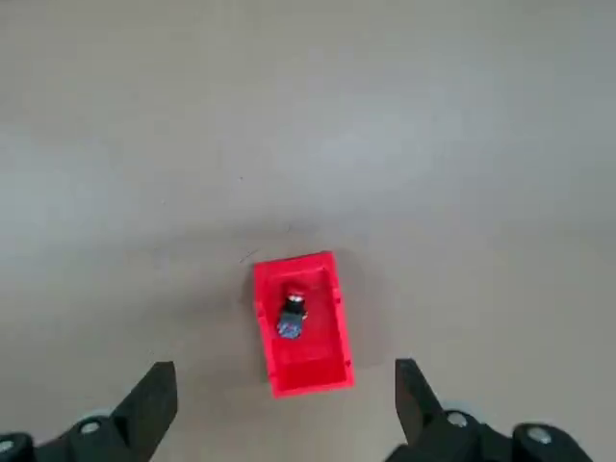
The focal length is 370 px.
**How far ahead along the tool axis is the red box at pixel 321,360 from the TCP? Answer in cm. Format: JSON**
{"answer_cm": 38.7}

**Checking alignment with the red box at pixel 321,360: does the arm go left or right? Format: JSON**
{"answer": "right"}

